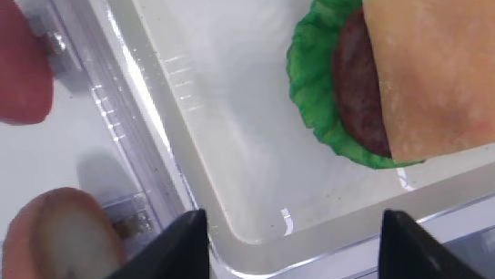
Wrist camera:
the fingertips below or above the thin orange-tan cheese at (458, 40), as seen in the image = below
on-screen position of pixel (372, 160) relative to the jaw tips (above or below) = above
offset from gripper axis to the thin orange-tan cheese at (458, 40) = 3.2 in right, 1.1 in up
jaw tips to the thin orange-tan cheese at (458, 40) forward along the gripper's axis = 4.5 in
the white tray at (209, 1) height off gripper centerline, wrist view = 1.7 in up
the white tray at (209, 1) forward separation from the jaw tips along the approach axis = 6.3 in
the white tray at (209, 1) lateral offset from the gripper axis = 1.8 in left
